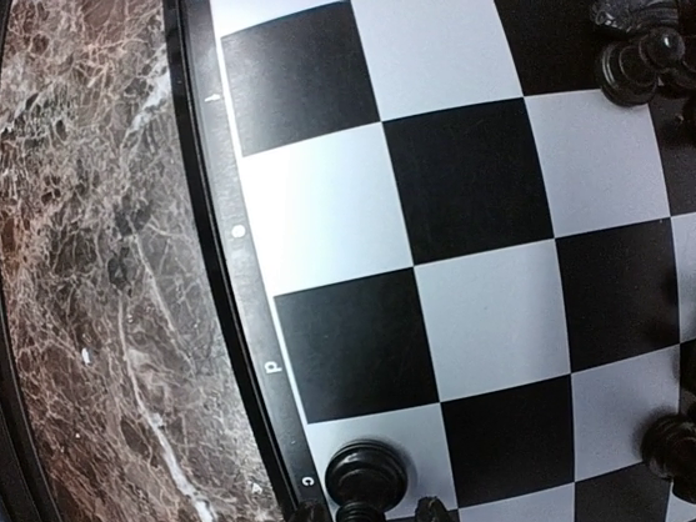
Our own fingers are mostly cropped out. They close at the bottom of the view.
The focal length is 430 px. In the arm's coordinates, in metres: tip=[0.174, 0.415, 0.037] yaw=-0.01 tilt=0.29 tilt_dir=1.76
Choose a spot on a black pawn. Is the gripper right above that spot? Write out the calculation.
Black pawn: at (631, 68)
Spot straight below the gripper: (371, 500)
Gap right in the image ~ 0.057 m
Gap up in the image ~ 0.103 m
Image right, in the arm's axes = (cos(yaw), sin(yaw)) = (cos(-0.01), sin(-0.01)) = (1.000, -0.010)
Image up, in the arm's axes = (-sin(yaw), cos(yaw)) = (0.010, 1.000)
Move = gap right * image right + gap up * image up = 0.057 * (1.000, -0.010) + 0.103 * (0.010, 1.000) = (0.058, 0.102) m
Goal = tip + move = (0.174, 0.415) + (0.058, 0.102) = (0.232, 0.517) m
Distance to move = sqrt(0.058**2 + 0.102**2) = 0.117 m
Lined up (within 0.02 m)? 0.117 >= 0.02, so no
